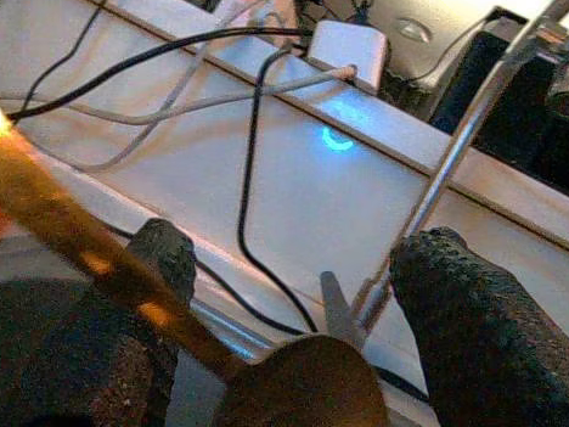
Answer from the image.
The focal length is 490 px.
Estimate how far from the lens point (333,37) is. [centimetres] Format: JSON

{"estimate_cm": 43.6}

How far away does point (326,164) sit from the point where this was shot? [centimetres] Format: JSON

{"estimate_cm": 46.9}

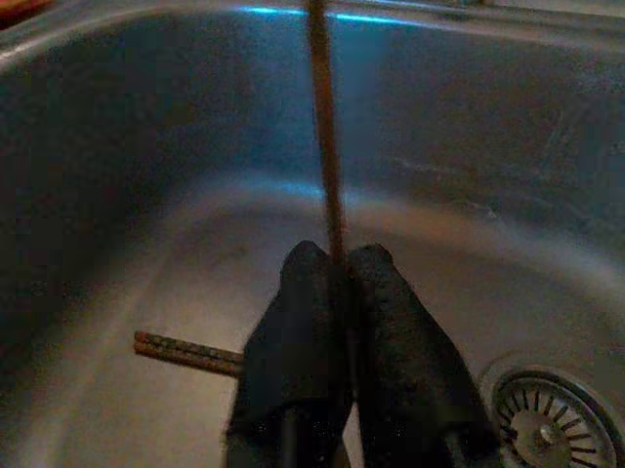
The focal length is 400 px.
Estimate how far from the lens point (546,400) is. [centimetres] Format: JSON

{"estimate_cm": 27.9}

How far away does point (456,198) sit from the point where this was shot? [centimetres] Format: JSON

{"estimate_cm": 34.1}

